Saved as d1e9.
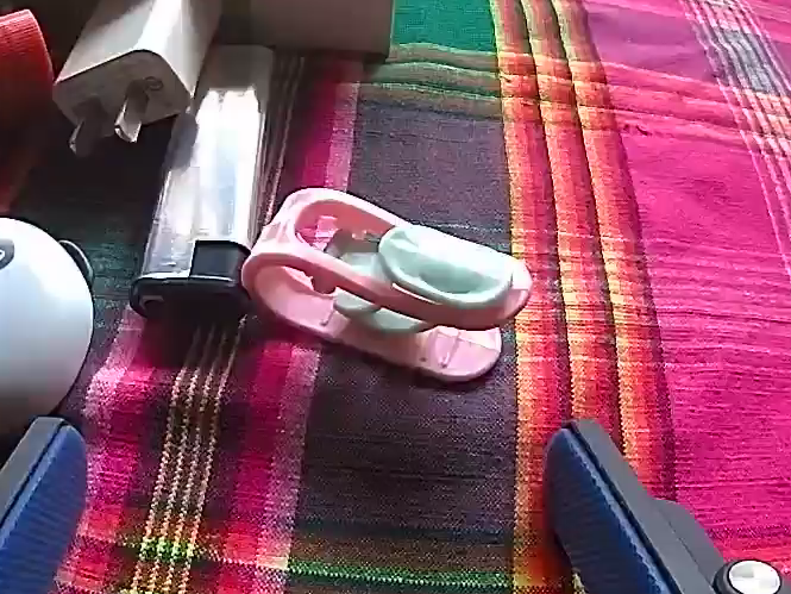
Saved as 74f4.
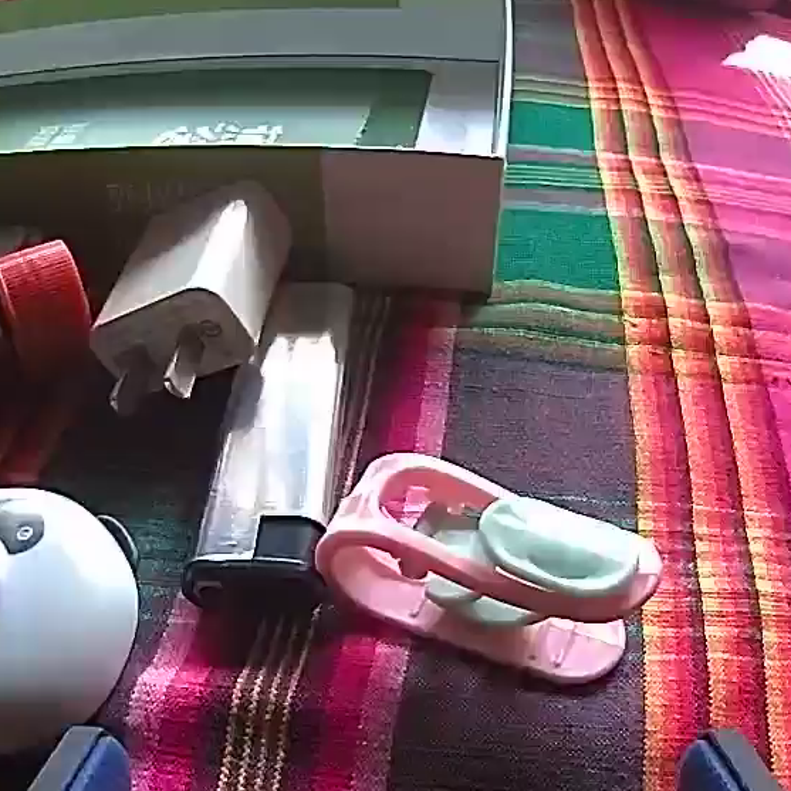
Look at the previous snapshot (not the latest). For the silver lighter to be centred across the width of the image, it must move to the right.
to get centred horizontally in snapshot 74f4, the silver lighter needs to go right.
